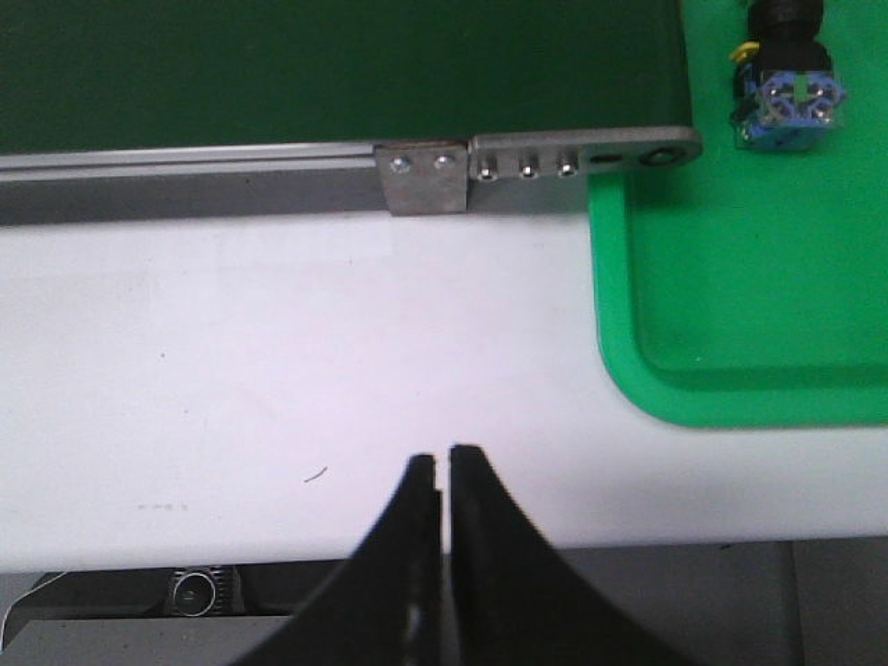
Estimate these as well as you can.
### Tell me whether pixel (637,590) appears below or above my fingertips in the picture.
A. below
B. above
A.

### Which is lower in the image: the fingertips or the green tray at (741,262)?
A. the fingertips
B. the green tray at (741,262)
A.

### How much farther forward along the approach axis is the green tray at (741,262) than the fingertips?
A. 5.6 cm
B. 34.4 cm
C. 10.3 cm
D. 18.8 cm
D.

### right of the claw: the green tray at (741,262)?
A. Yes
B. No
A.

